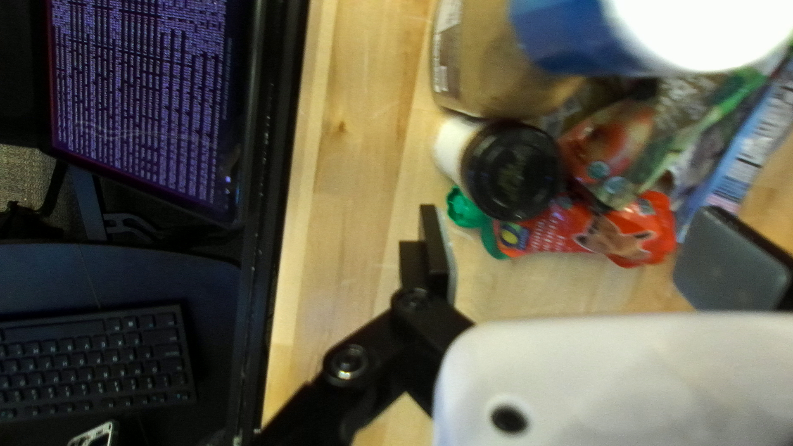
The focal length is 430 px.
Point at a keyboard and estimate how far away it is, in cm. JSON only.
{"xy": [91, 360], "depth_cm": 51.1}
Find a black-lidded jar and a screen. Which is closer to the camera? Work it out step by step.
Black-lidded jar: pixel (511, 169), depth: about 19.2 cm
Screen: pixel (141, 91), depth: about 29.2 cm
Compare the depths: 19.2 < 29.2
Closer: black-lidded jar
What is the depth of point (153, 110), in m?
0.290
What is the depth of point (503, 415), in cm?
7.2
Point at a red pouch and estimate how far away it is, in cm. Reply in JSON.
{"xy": [578, 231], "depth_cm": 27.9}
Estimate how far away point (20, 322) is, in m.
0.501
